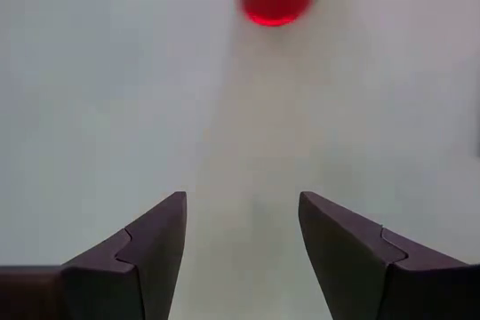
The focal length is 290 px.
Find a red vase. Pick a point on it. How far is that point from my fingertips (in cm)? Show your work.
Where the fingertips would meet: pixel (250, 207), depth ≈ 10.9 cm
Red vase: pixel (270, 12), depth ≈ 20.0 cm
Forward = object depth − fingertip depth = 20.0 − 10.9 = 9.1 cm
Right of the fingertips ≈ 2.3 cm
Down from the fingertips ≈ -12.0 cm
Straight-line distance = √(forward² + right² + down²) = √(9.1² + 2.3² + (-12.0)²) = 15.2 cm
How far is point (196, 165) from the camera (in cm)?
20.7
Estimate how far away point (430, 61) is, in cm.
18.6
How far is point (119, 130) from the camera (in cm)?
22.6
